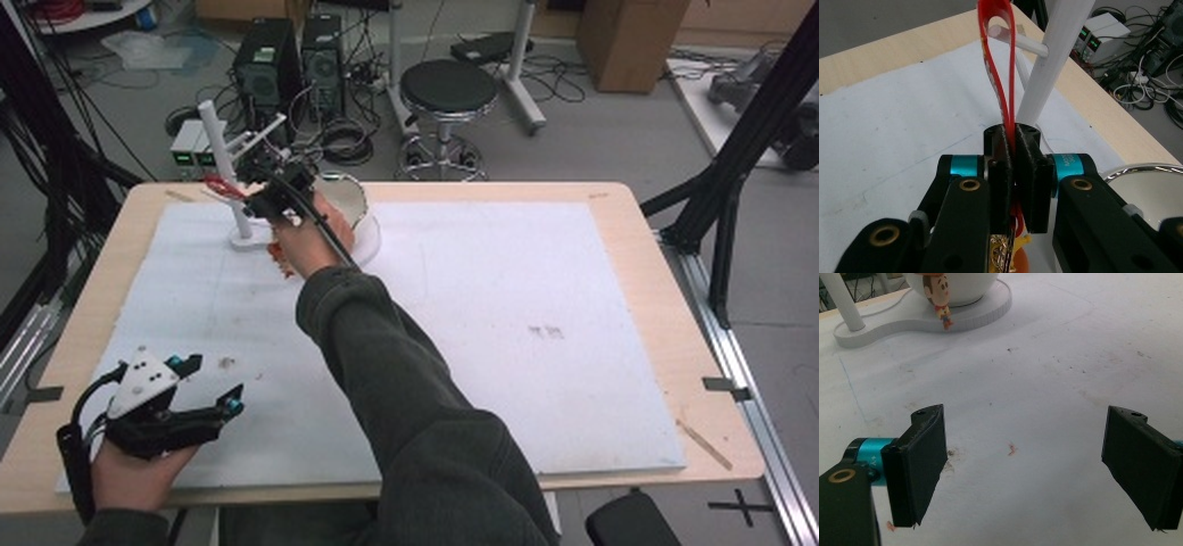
Of the pair the surface at (x=1105, y=22) and the white stand seen at (x=1060, y=55), the one farther out is the surface at (x=1105, y=22).
The white peg seen at (x=1030, y=46) appears at a camera distance of 15.0 cm.
In camera coordinates, the surface at (x=875, y=101) has a depth of 28.3 cm.
Out of the surface at (x=1034, y=28) and the surface at (x=1089, y=128), the one further from the camera is the surface at (x=1034, y=28).
distance from the white peg seen at (x=1030, y=46) to the surface at (x=1114, y=75) is roughly 128.5 cm
